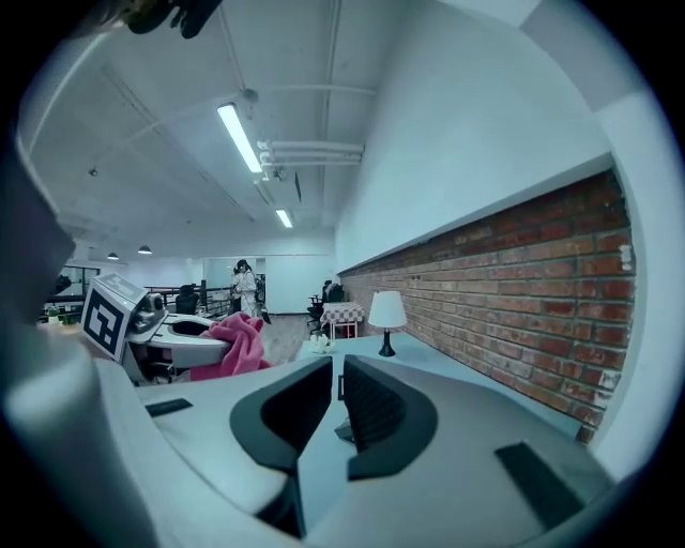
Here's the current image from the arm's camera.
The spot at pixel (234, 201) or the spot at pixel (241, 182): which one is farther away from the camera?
spot at pixel (234, 201)

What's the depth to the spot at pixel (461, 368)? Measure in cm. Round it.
57

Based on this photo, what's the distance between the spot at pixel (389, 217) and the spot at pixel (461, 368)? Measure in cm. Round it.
108

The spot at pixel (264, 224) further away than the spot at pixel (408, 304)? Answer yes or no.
Yes.

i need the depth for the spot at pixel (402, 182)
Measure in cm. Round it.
93

